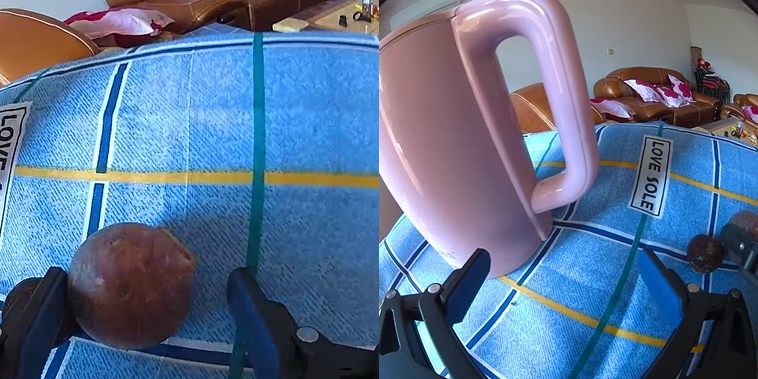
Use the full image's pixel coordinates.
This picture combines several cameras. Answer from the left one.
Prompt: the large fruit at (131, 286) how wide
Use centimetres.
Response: 4.6 centimetres

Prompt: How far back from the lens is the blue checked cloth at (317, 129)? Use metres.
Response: 0.125 metres

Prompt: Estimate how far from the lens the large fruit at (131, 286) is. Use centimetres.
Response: 9.8 centimetres

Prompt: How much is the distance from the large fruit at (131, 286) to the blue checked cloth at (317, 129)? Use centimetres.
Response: 10.8 centimetres

